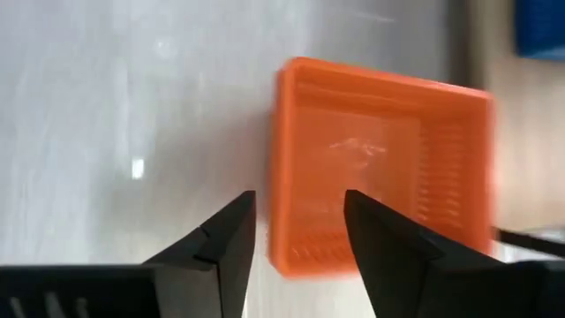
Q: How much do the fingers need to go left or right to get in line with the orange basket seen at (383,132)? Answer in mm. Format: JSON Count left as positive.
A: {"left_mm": -69}
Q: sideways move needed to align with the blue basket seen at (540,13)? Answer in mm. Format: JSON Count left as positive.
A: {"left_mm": -181}
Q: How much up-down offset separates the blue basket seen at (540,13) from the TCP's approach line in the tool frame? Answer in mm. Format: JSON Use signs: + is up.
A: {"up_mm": 83}
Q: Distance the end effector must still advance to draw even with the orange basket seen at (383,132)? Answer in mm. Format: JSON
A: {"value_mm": 119}
